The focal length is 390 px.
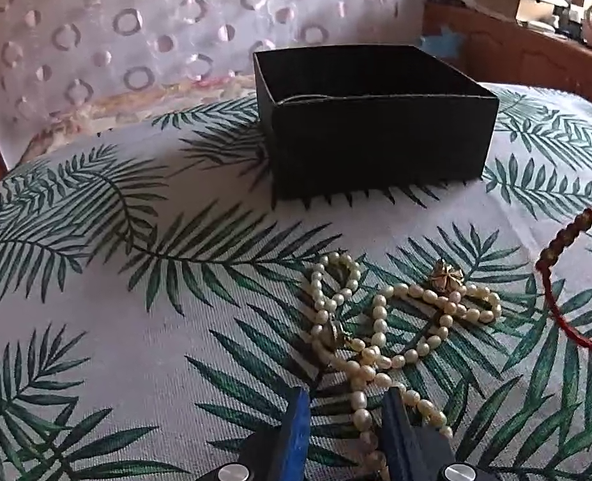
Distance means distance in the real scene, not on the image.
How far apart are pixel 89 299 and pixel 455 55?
1.985 m

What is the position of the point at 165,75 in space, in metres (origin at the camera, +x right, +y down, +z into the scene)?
(-0.698, -0.880, 1.860)

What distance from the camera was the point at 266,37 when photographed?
1.886 metres

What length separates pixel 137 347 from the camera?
0.487ft

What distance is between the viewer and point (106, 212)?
0.747ft

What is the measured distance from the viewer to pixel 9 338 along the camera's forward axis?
157mm

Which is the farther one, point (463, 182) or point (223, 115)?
point (223, 115)

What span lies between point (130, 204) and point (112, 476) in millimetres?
165

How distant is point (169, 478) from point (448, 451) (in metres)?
0.089

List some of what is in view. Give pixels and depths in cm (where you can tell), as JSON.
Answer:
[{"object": "wooden cabinet", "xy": [571, 66], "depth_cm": 112.9}, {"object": "pearl necklace", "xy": [393, 321]}, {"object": "black box", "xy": [373, 123], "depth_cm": 19.2}, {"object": "red cord bracelet", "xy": [591, 289]}]

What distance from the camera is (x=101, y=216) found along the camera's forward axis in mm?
224

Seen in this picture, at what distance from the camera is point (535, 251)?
0.176 m

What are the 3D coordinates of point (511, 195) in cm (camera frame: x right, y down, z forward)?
(12.9, -3.1, 21.4)

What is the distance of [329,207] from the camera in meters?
0.210

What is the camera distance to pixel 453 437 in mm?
110

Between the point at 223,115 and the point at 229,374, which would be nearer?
the point at 229,374

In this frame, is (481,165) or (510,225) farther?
(481,165)

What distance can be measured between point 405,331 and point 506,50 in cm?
182.4
